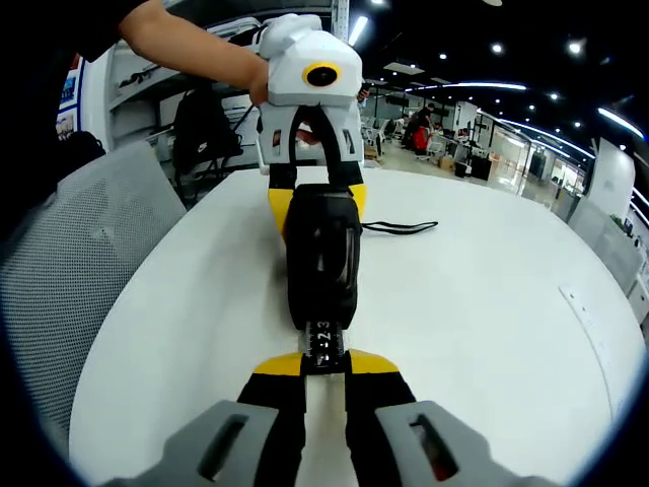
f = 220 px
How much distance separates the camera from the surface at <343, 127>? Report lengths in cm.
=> ~16.8 centimeters.
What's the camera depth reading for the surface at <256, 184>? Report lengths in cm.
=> ~40.3 centimeters.
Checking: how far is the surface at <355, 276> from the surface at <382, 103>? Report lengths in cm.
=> ~577.6 centimeters.
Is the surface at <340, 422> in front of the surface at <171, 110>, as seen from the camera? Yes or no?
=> Yes.
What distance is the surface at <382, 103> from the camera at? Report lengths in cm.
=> ~435.4 centimeters.
